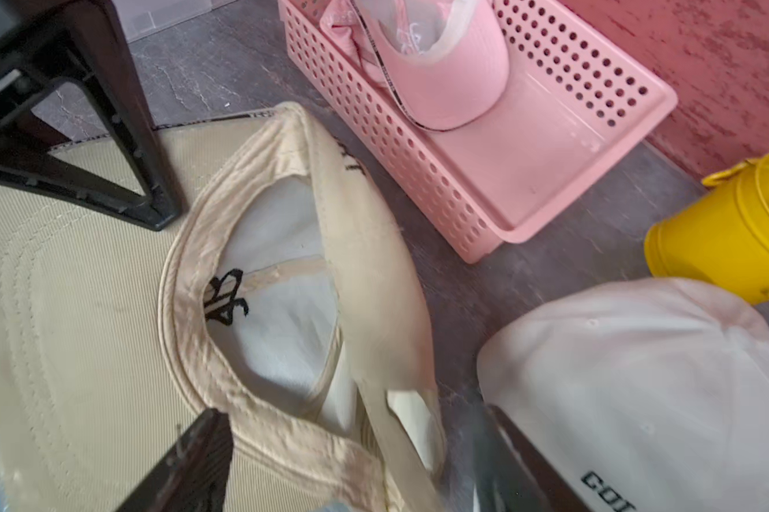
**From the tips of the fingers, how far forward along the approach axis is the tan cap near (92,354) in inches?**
2.5 inches

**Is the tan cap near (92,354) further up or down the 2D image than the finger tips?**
up

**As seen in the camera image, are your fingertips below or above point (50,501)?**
above

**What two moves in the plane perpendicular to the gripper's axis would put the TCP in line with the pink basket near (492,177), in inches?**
6.1 inches to the right, 2.7 inches down

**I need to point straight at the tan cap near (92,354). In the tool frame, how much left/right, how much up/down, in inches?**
4.4 inches to the left, 1.7 inches down

